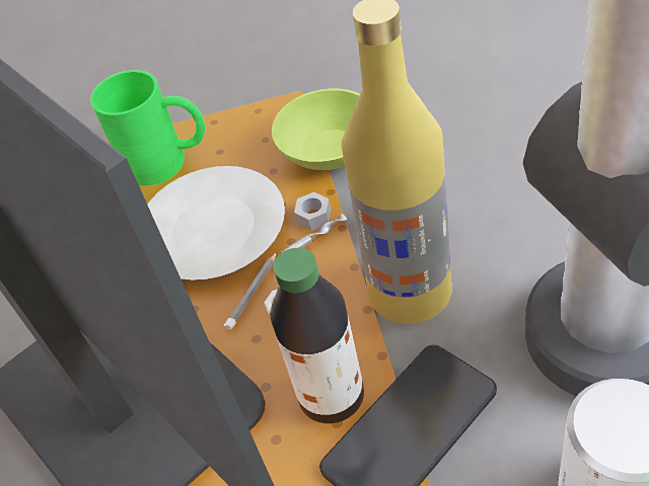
Operator: Seen from the camera, which is farther off, the nut seen at 310,205 or the bottle seen at 315,339? Answer in JSON.
Robot: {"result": "nut"}
Operator: Of the surface at 526,453 and the bowl seen at 314,128, which one is farther from the camera? Answer in JSON.
Robot: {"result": "bowl seen at 314,128"}
Operator: Next: the surface at 284,114 or the surface at 511,402, which is closer to the camera? Answer in JSON.
Robot: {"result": "surface at 511,402"}
Operator: Next, the distance between the nut seen at 310,205 and the bowl seen at 314,128. Report lengths in millimetres. Answer in JSON.
Robot: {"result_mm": 114}
Operator: Please report the distance between the lens and the surface at 431,345. Report lengths in millimetres. Answer in JSON.
Robot: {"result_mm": 724}
Operator: What's the straight distance from the surface at 526,453 over to the surface at 511,402 in millimetres? Answer in JSON.
Robot: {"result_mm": 45}
